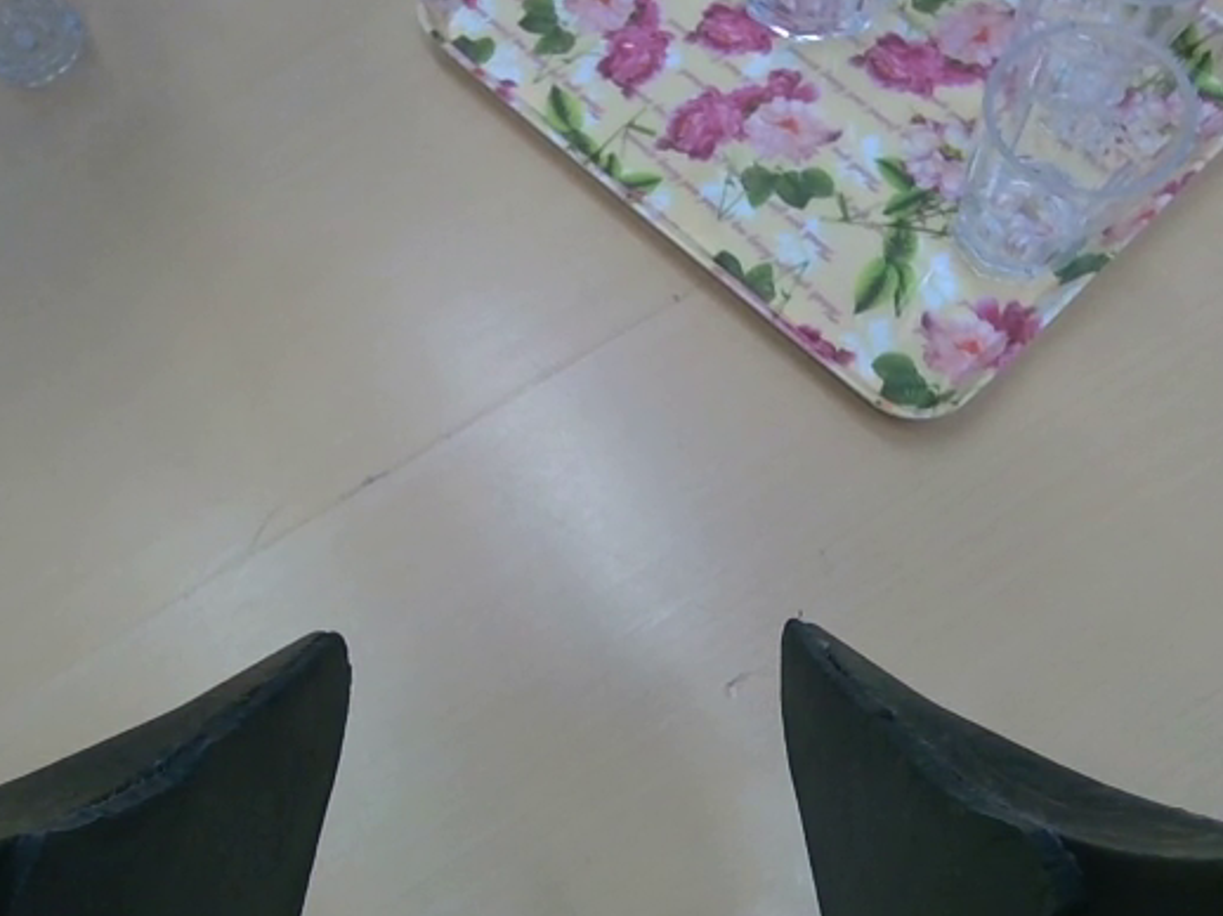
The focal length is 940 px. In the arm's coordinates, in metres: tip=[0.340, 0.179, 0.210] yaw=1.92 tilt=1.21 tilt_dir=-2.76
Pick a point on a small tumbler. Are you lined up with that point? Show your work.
Small tumbler: at (1091, 107)
Spot straight below the gripper: (630, 760)
Offset right in the picture ≈ 0.186 m
Offset up in the picture ≈ 0.243 m
Picture right, in the arm's axes = (cos(yaw), sin(yaw)) = (cos(1.92), sin(1.92)) = (-0.342, 0.940)
Picture up, in the arm's axes = (-sin(yaw), cos(yaw)) = (-0.940, -0.342)
Move = offset right × picture right + offset up × picture up = 0.186 × (-0.342, 0.940) + 0.243 × (-0.940, -0.342) = (-0.292, 0.092) m
New position = tip + move = (0.340, 0.179) + (-0.292, 0.092) = (0.048, 0.271) m
Distance to move = √((-0.292)² + 0.092²) = 0.306 m
Lined up (within 0.02 m)? 0.306 ≥ 0.02, so no
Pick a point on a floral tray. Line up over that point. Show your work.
Floral tray: at (796, 168)
Spot straight below the gripper: (630, 760)
Offset right in the picture ≈ 0.073 m
Offset up in the picture ≈ 0.229 m
Picture right, in the arm's axes = (cos(yaw), sin(yaw)) = (cos(1.92), sin(1.92)) = (-0.342, 0.940)
Picture up, in the arm's axes = (-sin(yaw), cos(yaw)) = (-0.940, -0.342)
Move = offset right × picture right + offset up × picture up = 0.073 × (-0.342, 0.940) + 0.229 × (-0.940, -0.342) = (-0.240, -0.010) m
New position = tip + move = (0.340, 0.179) + (-0.240, -0.010) = (0.100, 0.169) m
Distance to move = √((-0.240)² + (-0.010)²) = 0.240 m
Lined up to begin with (within 0.02 m)? 0.240 ≥ 0.02, so no
